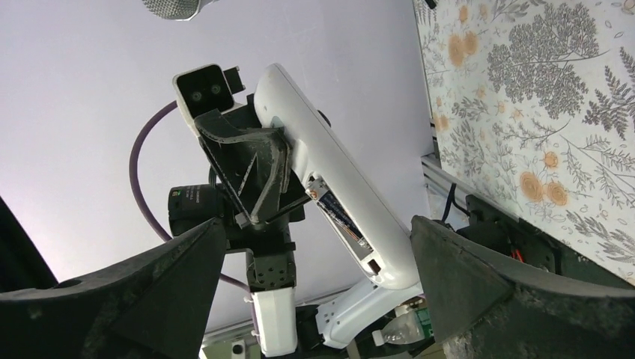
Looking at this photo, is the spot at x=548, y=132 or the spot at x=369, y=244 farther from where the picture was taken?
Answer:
The spot at x=548, y=132.
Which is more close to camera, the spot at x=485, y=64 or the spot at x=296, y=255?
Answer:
The spot at x=485, y=64.
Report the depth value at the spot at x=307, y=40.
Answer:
65.2 cm.
